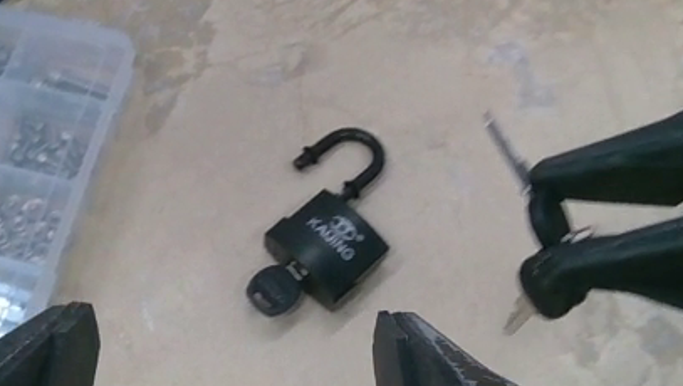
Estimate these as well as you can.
### Please report the distance between the lens and the black padlock at (331, 242).
Somewhere near 0.399 m.

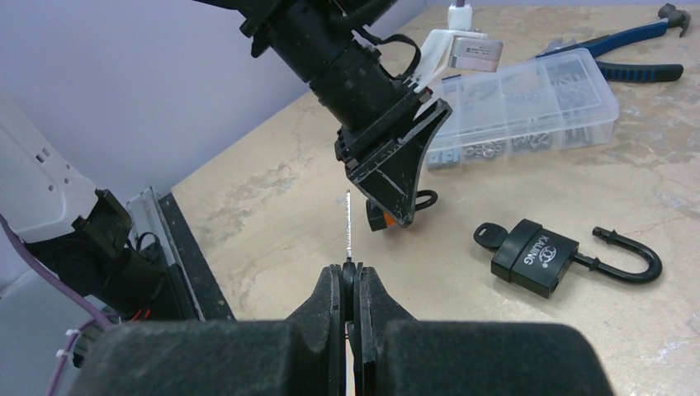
### Please report the distance between the lens and point (443, 172).
Somewhere near 0.426 m.

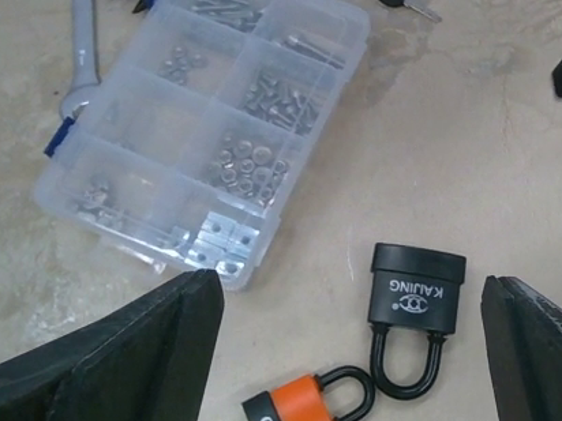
### Please report the distance between the lens and the black padlock at (419, 292).
Somewhere near 0.337 m.

